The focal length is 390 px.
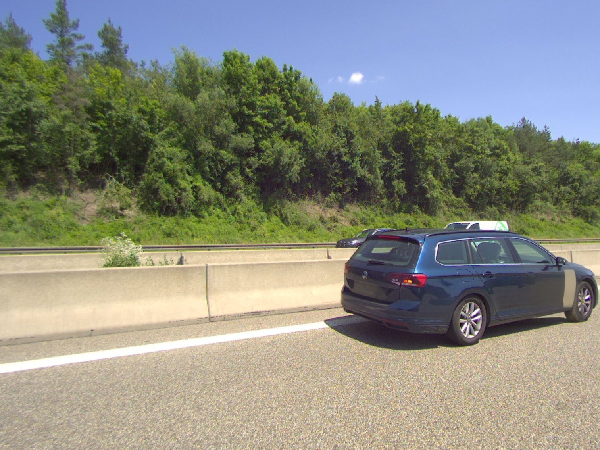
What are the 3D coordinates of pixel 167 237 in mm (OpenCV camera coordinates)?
(-9215, 820, 27730)

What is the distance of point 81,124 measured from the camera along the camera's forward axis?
1354 inches

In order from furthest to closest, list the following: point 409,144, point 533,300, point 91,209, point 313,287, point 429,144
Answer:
1. point 429,144
2. point 409,144
3. point 91,209
4. point 313,287
5. point 533,300

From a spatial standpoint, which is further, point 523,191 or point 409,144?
point 523,191

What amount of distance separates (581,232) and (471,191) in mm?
19566

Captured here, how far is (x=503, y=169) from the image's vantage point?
5607 centimetres

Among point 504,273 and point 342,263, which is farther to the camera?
point 504,273

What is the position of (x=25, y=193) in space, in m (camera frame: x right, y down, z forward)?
(-20.24, -2.29, 29.76)

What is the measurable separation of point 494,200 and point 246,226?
131 feet

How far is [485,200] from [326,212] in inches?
1237

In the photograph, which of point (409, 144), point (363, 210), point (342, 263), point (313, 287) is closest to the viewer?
point (342, 263)

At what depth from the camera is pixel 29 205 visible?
28.1 meters

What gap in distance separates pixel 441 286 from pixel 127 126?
1273 inches

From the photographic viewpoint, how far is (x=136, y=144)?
37.3m

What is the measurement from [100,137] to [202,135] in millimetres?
8315

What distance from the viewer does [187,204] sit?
34.5m

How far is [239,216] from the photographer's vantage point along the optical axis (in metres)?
34.6

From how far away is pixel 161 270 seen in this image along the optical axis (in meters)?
5.83

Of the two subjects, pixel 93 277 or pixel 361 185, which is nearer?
pixel 93 277

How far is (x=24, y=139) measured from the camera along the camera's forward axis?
29808 millimetres

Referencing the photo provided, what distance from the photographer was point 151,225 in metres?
29.9

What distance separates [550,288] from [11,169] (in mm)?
35230

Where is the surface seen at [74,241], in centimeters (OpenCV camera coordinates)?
(-1398, 99, 2483)
